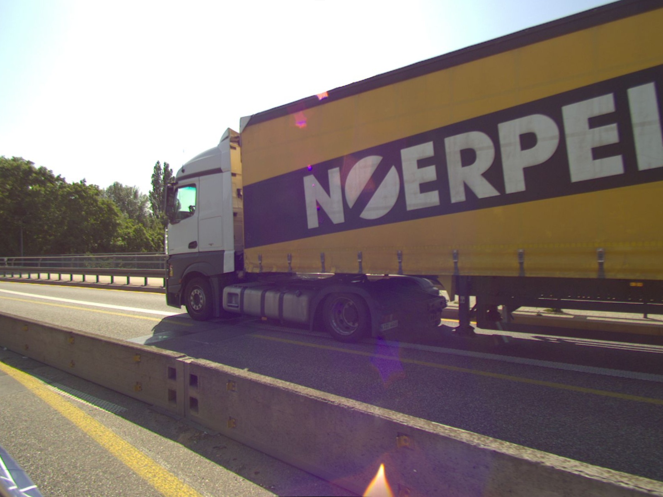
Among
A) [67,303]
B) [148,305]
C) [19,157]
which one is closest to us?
[148,305]

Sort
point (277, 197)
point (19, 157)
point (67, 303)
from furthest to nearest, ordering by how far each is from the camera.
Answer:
point (19, 157) → point (67, 303) → point (277, 197)

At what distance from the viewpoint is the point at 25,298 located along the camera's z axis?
1316cm

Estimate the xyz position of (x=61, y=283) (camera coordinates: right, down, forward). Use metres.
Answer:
(-12.72, 1.60, 19.18)

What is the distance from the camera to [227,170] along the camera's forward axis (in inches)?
312

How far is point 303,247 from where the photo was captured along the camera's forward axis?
6875 mm

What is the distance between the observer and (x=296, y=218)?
22.3 ft

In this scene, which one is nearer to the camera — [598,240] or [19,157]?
[598,240]

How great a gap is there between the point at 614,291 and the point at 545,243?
0.88 meters

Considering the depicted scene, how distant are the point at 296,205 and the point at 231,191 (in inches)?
62.9

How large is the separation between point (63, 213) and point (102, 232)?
3129mm

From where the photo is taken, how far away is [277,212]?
7146 mm

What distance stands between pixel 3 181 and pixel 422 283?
135 ft

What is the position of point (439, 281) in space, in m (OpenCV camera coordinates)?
(1.93, 0.58, 7.44)

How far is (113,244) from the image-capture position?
113ft

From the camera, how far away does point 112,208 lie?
36.3m

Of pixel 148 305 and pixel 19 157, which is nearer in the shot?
pixel 148 305

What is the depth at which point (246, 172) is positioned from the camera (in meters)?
7.68

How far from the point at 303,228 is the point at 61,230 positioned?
31.7 metres

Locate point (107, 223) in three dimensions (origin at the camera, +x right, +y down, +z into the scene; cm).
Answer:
(-1931, -206, 3526)

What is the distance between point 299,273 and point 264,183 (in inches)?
69.2

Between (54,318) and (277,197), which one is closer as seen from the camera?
(277,197)

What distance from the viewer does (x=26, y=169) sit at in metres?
35.7
